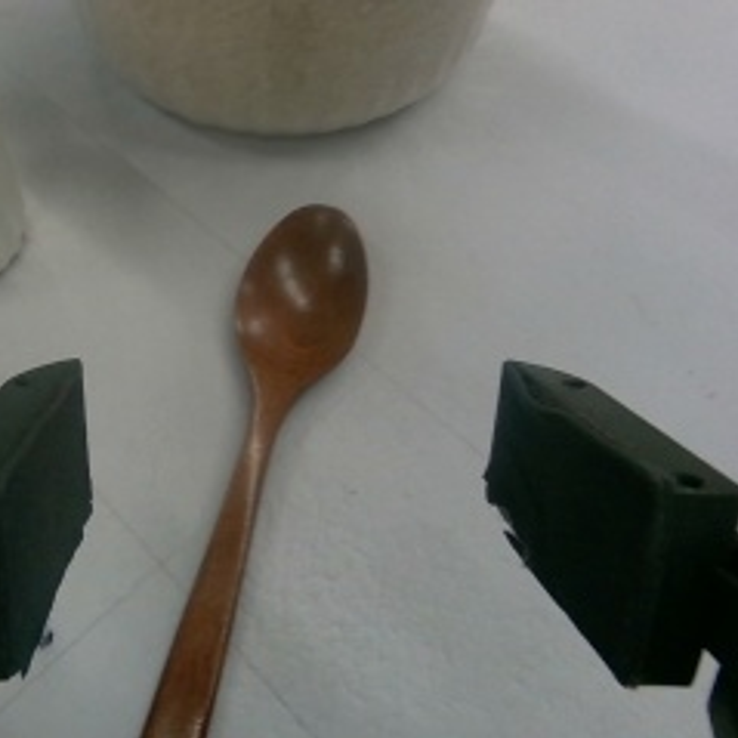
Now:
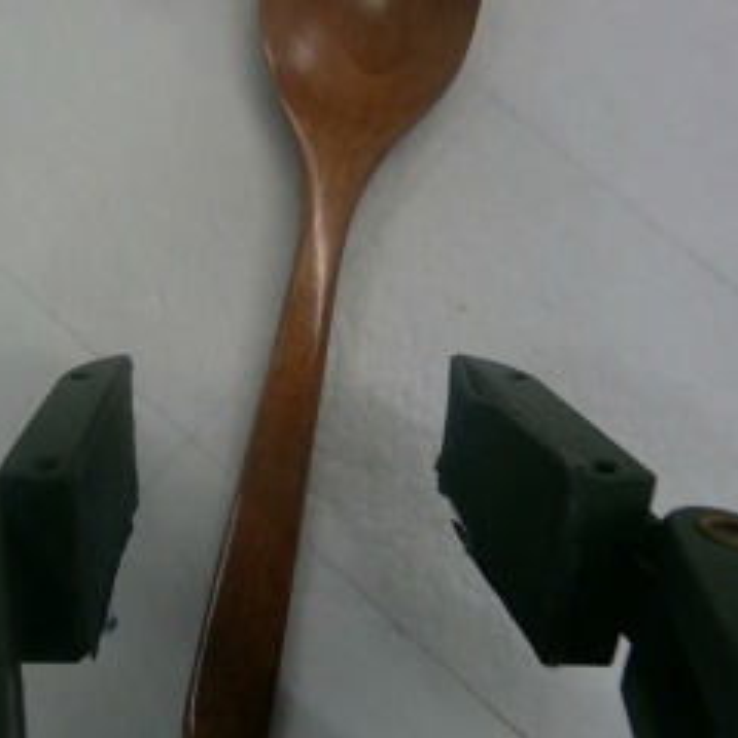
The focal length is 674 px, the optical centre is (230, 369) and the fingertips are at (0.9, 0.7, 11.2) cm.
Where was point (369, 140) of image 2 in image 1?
[294, 382]
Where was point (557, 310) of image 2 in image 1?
[416, 500]
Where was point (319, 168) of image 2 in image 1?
[261, 395]
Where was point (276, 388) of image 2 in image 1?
[222, 526]
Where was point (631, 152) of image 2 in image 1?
[462, 407]
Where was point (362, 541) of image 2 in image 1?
[276, 651]
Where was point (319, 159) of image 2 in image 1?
[262, 389]
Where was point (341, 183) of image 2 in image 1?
[274, 405]
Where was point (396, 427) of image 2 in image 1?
[305, 570]
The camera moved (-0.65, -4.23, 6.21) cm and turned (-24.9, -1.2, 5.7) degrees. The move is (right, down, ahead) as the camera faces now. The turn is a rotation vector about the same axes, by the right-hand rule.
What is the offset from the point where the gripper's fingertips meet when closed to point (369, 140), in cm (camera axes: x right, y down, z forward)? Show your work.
Match in image 1: (294, 382)
Lens distortion: small
With the camera's turn undone = (294, 382) rotated by (24.9, 1.2, -5.7) degrees = (301, 64)
Shift in y = 64 − 140 = -76 px
Pixels from centre = 64 − 369 = -305 px
Depth = (focal length × move down − pixels from centre × move ahead) ÷ shift = (674 × (-4.23) − (-305) × 6.21) ÷ (-76) = (-2851.02 − (-1894.05)) ÷ (-76) = -956.97 ÷ (-76) = 12.6 cm
Right of the camera = (x − centre x) × depth ÷ focal length = (369 − 230) × 12.6 ÷ 674 = 2.6 cm
Down from the camera = (y − centre y) × depth ÷ focal length = (140 − 369) × 12.6 ÷ 674 = -4.3 cm
Offset = (right, down, depth) − fingertips = (2.6, -4.3, 12.6) − (0.9, 0.7, 11.2) = (1.7, -5.0, 1.4) cm
Would closing now pinch that exact spot? no
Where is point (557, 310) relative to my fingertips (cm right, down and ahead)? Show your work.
Match in image 1: (416, 500)
Lens distortion: small
With the camera's turn undone = (416, 500) rotated by (24.9, 1.2, -5.7) degrees = (432, 182)
Shift in y = 182 − 310 = -128 px
Pixels from centre = 182 − 369 = -187 px
Depth = (focal length × move down − pixels from centre × move ahead) ÷ shift = (674 × (-4.23) − (-187) × 6.21) ÷ (-128) = (-2851.02 − (-1161.27)) ÷ (-128) = -1689.75 ÷ (-128) = 13.2 cm
Right of the camera = (x − centre x) × depth ÷ focal length = (557 − 230) × 13.2 ÷ 674 = 6.4 cm
Down from the camera = (y − centre y) × depth ÷ focal length = (310 − 369) × 13.2 ÷ 674 = -1.2 cm
Offset = (right, down, depth) − fingertips = (6.4, -1.2, 13.2) − (0.9, 0.7, 11.2) = (5.5, -1.9, 2.0) cm
Would closing now pinch that exact spot? no
